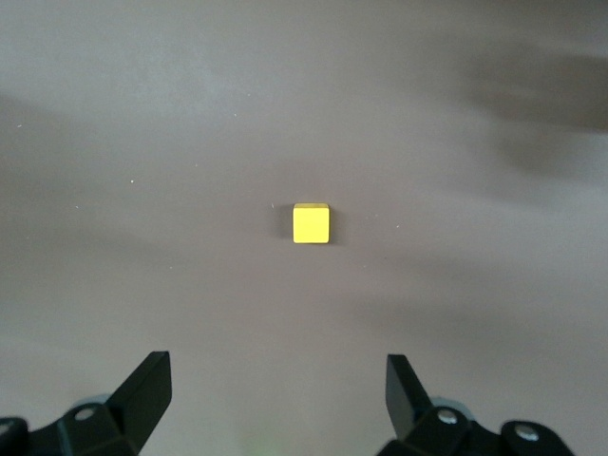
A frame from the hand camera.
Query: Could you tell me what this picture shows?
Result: A small yellow block sits on a plain grey surface, with two black gripper fingers reaching in from the bottom corners.
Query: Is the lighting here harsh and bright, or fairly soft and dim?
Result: Fairly soft and dim
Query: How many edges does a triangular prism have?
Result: Nine edges
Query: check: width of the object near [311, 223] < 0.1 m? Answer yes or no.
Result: Yes.
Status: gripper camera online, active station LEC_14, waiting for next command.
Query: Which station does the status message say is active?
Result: The active station is LEC_14.
